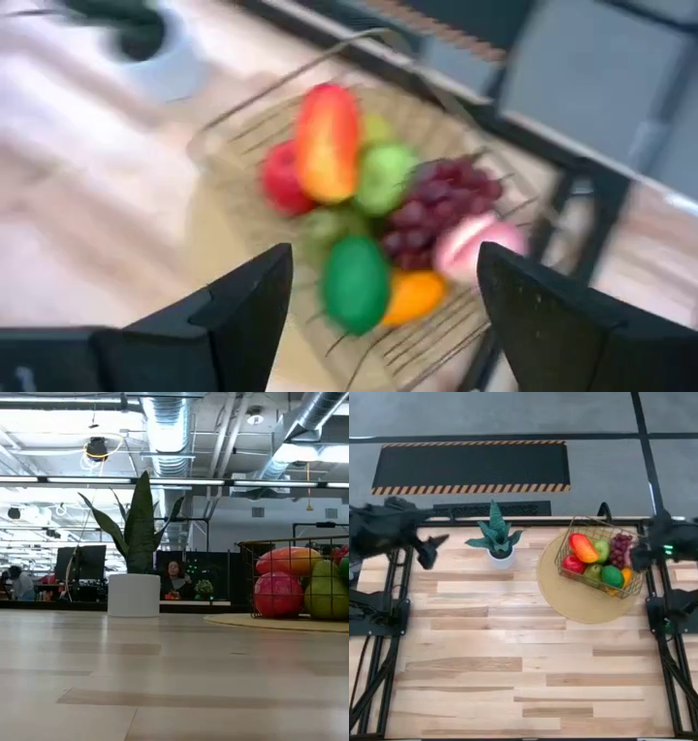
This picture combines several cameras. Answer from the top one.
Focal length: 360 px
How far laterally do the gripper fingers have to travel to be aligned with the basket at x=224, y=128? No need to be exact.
left 18 cm
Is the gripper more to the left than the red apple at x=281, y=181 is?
no
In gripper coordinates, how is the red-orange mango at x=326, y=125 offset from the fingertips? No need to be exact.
left 4 cm, up 0 cm, forward 23 cm
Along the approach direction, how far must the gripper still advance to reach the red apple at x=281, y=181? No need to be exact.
24 cm
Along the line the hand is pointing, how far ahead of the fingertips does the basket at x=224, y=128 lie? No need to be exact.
36 cm
